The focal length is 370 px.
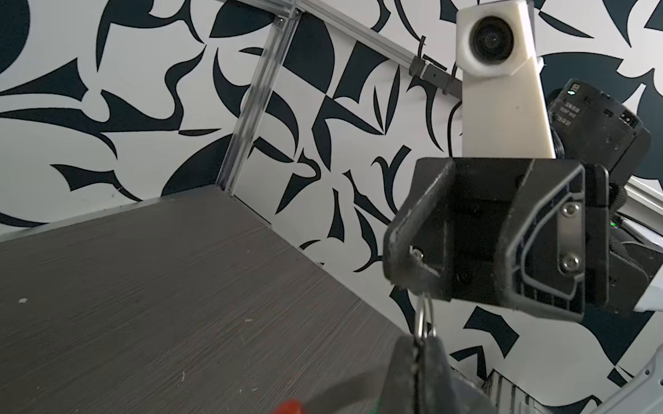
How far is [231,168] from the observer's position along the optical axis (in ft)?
3.158

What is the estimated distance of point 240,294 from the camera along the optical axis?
70.1 centimetres

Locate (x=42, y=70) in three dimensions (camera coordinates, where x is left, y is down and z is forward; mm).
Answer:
(373, -177, 574)

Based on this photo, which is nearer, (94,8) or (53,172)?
(94,8)

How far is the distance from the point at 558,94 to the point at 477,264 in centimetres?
14.1

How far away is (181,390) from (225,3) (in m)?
0.580

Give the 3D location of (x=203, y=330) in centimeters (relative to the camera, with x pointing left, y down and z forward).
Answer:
(17.2, 15.9, 62.3)

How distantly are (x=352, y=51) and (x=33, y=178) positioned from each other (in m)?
0.546

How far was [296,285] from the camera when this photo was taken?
30.06 inches

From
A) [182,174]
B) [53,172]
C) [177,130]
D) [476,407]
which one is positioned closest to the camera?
[476,407]

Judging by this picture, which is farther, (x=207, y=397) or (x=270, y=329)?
(x=270, y=329)

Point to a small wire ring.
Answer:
[424, 313]

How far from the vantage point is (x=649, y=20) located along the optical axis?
482mm

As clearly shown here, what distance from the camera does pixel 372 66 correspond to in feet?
2.454

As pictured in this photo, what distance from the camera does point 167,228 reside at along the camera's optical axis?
772mm

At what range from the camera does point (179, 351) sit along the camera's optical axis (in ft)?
1.917

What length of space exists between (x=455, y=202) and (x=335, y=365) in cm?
51.9

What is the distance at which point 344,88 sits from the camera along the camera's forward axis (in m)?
0.792
